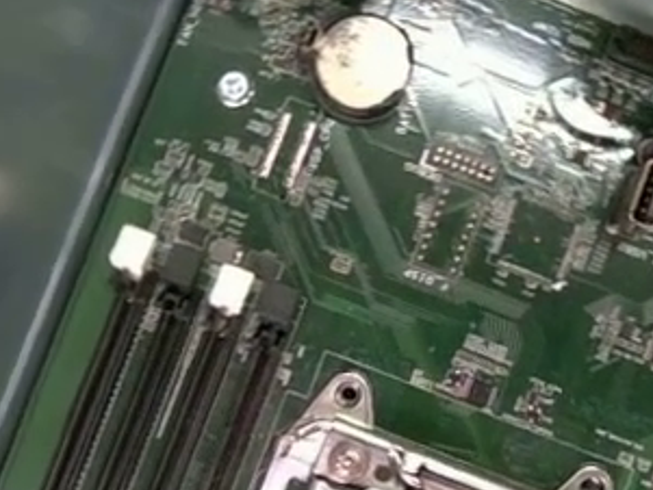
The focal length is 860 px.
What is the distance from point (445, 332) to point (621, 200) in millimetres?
48

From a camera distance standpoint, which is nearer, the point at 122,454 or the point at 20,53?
the point at 20,53

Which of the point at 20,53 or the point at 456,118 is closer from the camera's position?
the point at 20,53

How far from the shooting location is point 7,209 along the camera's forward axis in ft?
0.48

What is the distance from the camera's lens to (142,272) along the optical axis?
16.9 centimetres

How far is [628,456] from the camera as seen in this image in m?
0.18

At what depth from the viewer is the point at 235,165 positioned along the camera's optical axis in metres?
0.19

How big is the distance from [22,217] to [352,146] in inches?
2.74

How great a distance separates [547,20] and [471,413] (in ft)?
0.28

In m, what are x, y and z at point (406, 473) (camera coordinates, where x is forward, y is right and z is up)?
(0.175, 0.017, -0.047)

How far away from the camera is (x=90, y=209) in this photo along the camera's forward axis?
181mm

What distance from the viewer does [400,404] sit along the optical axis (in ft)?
0.60

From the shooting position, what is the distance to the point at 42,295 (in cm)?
17.7

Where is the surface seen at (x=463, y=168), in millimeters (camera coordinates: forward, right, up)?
(186, 30, 16)

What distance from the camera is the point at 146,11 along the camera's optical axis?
0.18m

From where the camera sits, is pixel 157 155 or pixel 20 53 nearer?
pixel 20 53

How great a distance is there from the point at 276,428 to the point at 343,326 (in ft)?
0.09

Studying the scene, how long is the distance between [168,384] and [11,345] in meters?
0.03

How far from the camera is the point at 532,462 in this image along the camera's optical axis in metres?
0.18

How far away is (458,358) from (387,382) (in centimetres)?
1.6

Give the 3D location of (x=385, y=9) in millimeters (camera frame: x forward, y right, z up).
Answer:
(190, 13, 51)
